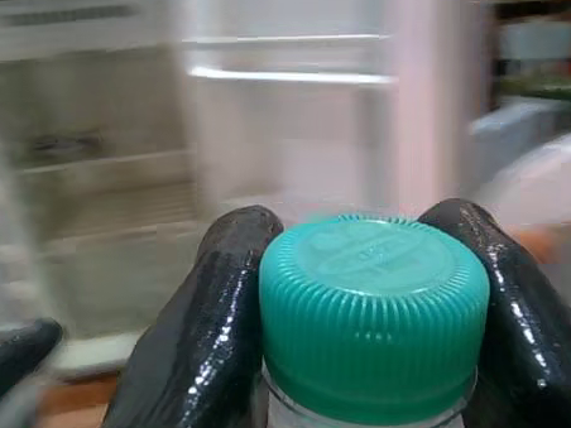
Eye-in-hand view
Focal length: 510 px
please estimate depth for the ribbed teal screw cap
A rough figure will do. 6cm
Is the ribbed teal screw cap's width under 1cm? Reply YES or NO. NO
